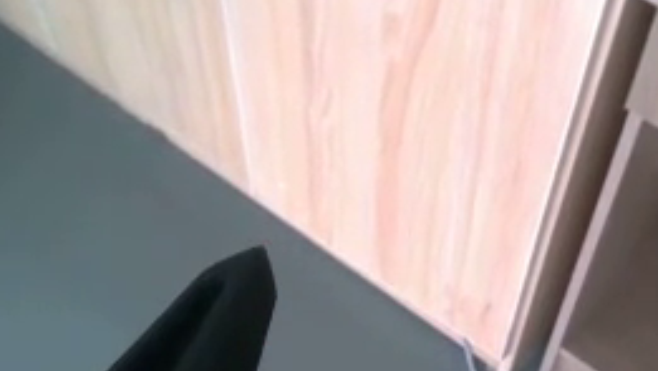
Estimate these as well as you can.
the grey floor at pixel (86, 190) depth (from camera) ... 136 centimeters.
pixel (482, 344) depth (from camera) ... 104 centimeters.
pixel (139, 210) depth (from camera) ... 133 centimeters.
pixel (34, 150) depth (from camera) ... 142 centimeters.
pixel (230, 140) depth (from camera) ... 116 centimeters.
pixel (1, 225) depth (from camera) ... 132 centimeters.
